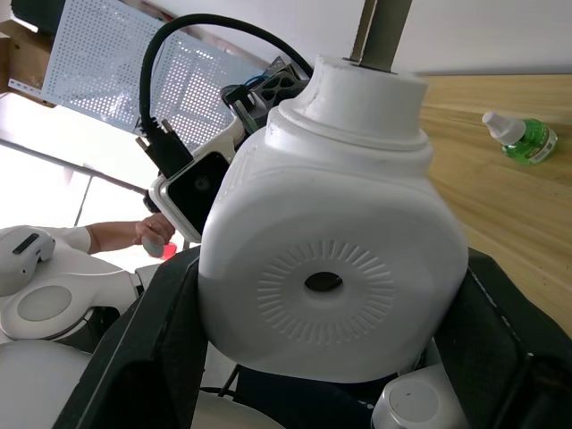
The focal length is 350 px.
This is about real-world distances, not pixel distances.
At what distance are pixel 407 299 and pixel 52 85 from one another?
1496 millimetres

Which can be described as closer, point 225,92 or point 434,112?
point 225,92

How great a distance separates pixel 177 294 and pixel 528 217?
359 mm

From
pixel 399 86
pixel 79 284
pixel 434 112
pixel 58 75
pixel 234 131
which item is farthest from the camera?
pixel 58 75

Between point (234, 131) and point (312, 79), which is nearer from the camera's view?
point (312, 79)

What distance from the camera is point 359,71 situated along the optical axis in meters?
0.06

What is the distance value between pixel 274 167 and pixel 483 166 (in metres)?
0.41

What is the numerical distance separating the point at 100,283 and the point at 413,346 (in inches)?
11.83

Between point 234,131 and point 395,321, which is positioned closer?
point 395,321

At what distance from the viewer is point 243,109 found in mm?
202

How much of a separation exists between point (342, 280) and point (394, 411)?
1.226 ft

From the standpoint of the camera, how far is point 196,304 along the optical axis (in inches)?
3.11

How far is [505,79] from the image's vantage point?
0.42m

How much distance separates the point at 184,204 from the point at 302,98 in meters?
0.12

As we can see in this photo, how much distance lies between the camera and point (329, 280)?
3.07 inches

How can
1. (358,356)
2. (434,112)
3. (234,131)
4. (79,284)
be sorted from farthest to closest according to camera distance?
1. (434,112)
2. (79,284)
3. (234,131)
4. (358,356)

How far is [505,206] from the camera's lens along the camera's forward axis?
13.96 inches

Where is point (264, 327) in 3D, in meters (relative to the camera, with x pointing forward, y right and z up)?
(0.081, -0.005, -0.026)

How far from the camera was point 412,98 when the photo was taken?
0.07m

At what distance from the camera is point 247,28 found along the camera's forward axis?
21.1cm

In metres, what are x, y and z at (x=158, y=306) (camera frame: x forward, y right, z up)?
(0.068, -0.025, -0.018)

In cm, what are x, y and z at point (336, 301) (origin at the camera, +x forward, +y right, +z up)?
(7.8, 1.1, -2.0)

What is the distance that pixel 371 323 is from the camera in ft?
0.26
